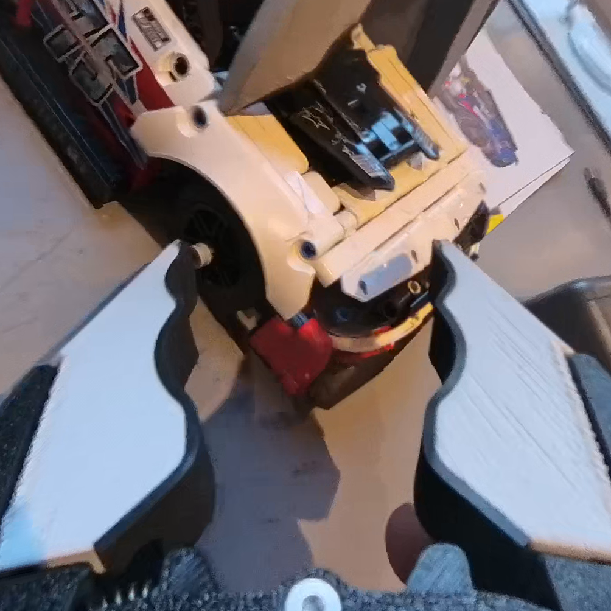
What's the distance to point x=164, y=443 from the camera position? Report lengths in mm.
75mm.
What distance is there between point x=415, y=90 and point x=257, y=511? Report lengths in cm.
16.7cm.
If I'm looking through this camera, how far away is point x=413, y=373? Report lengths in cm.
21.1cm.
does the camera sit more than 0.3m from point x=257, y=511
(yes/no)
No.
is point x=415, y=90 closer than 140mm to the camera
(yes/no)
No.
